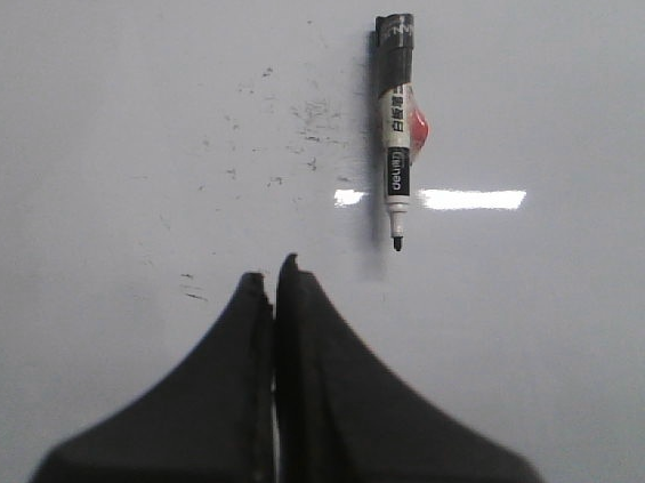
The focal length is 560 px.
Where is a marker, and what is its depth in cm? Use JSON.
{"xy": [395, 30], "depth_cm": 32.4}
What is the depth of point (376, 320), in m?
0.337
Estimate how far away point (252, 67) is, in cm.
34.8
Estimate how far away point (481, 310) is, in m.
0.337
